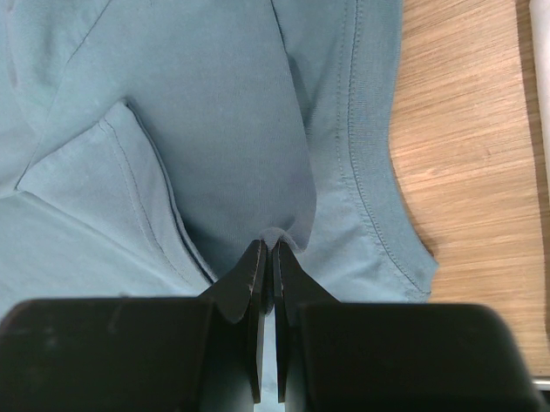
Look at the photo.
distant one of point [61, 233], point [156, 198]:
point [61, 233]
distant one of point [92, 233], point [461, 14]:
point [92, 233]
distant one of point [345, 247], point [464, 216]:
point [345, 247]
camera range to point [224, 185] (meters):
0.225
